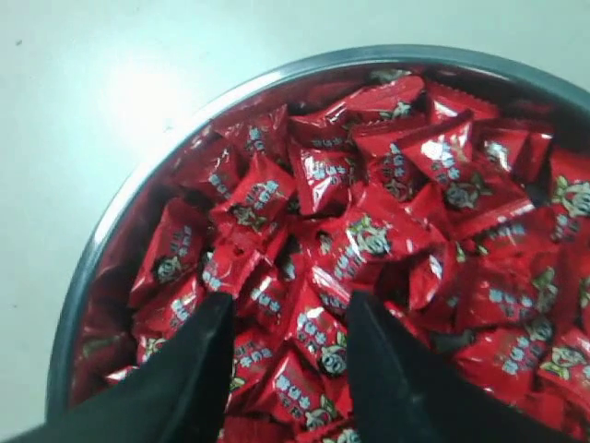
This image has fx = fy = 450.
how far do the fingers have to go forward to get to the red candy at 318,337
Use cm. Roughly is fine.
3 centimeters along the approach axis.

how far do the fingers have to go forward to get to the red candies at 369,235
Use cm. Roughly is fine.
5 centimeters along the approach axis.

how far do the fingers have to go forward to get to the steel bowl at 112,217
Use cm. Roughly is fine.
7 centimeters along the approach axis.

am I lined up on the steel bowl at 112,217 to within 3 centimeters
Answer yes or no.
No.

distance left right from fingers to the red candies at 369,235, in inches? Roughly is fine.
Roughly 1 inch to the right for the red candies at 369,235.

